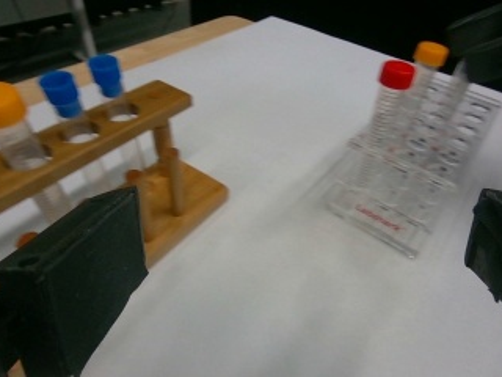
Trimming one side off the image so that the blue cap at column 102, row 63 is cut out, which side goes, the left or right?
Left

Swinging the camera to the left, is the blue cap at column 102, row 63 lost from view later or earlier than the middle of the current shot?
Later

